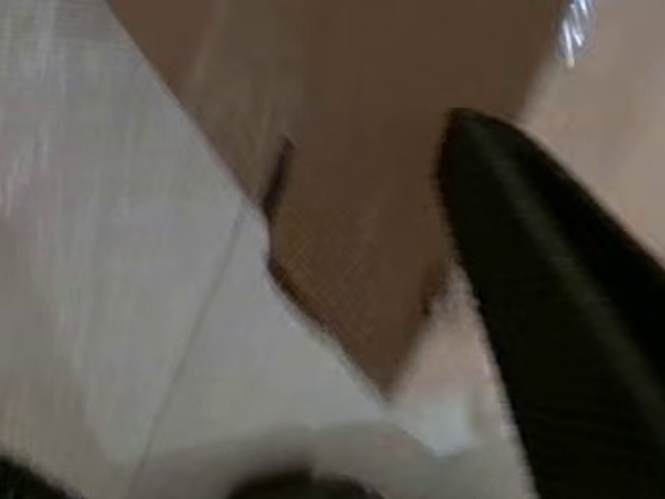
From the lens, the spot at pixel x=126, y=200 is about 32 cm away.
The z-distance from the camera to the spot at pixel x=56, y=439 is 38 cm.
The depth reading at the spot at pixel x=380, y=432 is 50 cm.
